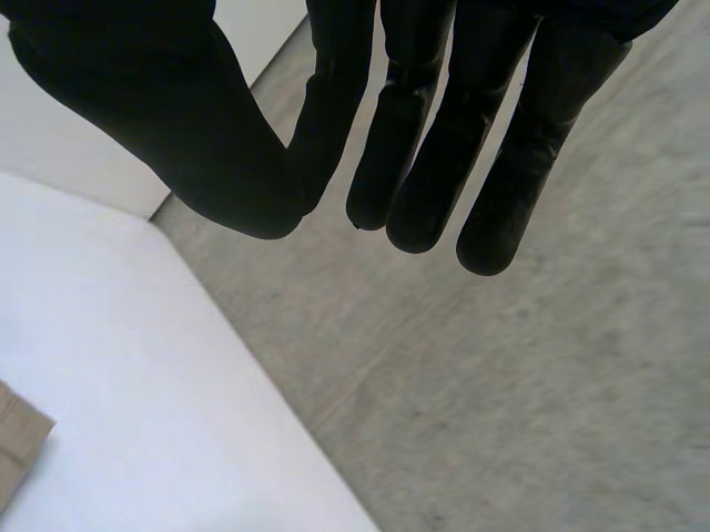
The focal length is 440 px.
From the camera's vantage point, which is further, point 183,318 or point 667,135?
point 183,318

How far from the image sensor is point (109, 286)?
0.623m

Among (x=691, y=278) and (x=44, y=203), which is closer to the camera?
(x=691, y=278)

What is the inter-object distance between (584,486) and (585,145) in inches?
17.16

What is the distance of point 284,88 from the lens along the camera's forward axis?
33.80 inches

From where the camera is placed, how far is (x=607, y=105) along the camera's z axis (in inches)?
23.18

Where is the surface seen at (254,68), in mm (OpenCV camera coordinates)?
(-188, -378, 846)

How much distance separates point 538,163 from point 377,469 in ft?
2.023

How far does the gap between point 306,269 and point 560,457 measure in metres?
0.459

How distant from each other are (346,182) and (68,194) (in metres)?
0.494

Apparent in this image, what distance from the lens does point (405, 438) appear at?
62.0 cm

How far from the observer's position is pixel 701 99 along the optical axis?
54.3 centimetres

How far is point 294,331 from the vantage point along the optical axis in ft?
2.414

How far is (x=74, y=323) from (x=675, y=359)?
2.311 ft

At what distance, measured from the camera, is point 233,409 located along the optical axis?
602mm

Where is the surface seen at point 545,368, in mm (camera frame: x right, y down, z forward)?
(250, 137, 561)

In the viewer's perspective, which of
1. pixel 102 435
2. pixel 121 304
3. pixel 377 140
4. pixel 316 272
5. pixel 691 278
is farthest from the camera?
pixel 316 272

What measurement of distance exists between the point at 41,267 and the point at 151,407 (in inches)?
9.34

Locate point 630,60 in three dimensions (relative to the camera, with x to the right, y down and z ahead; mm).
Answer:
(381, -275, 589)

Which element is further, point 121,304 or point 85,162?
point 85,162

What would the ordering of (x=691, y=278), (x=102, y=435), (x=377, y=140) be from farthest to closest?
(x=691, y=278)
(x=102, y=435)
(x=377, y=140)

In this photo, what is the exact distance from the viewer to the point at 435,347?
2.060 ft

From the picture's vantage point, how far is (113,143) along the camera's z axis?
0.771 meters
